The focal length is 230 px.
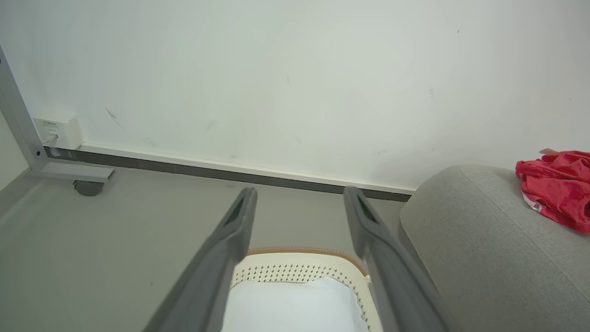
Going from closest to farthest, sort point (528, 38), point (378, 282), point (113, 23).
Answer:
1. point (378, 282)
2. point (113, 23)
3. point (528, 38)

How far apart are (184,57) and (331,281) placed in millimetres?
656

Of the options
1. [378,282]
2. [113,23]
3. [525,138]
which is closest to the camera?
[378,282]

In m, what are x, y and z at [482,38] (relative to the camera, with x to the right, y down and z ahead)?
(0.514, -0.377, 0.585)

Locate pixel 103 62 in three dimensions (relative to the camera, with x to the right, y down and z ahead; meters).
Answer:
(-0.486, -0.289, 0.547)

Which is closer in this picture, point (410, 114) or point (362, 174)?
point (410, 114)

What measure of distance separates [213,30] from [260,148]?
13.62 inches

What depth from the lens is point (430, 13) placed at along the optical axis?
54.4cm

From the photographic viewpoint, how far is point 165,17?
50.6 centimetres

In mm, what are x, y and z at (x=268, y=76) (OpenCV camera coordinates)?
(-71, -271, 607)

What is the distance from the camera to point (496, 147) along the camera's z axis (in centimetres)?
82.1

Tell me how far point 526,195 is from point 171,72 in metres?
0.872

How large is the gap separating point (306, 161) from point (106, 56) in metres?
0.622

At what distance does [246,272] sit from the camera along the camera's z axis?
45.7 centimetres

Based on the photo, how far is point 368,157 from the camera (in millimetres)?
801

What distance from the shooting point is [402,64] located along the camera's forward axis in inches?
24.23

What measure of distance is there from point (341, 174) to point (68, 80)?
2.814 feet

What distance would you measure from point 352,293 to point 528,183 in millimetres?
435

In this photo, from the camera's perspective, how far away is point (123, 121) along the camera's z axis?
0.643 m

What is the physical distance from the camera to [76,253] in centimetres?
49.0

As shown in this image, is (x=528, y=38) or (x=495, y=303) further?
(x=528, y=38)

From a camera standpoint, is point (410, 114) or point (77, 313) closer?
point (77, 313)

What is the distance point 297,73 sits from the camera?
608 mm
